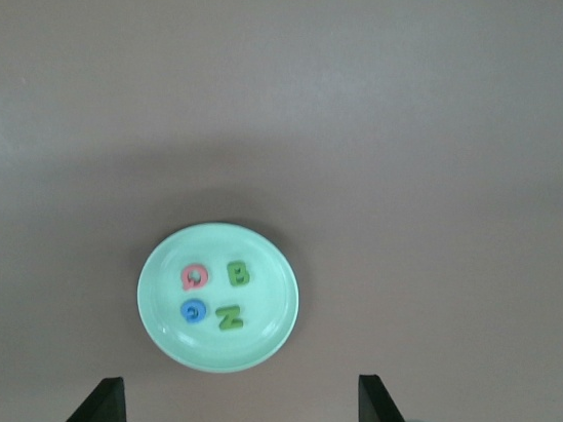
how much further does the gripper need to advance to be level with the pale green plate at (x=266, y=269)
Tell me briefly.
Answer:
Something like 33.4 centimeters.
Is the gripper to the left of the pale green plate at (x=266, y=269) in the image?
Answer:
yep
